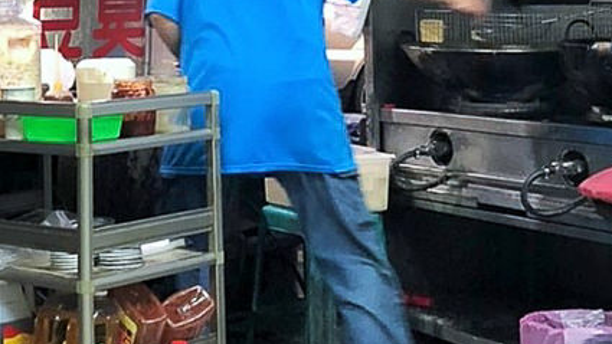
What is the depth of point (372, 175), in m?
4.641
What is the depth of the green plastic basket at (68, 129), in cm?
378.5
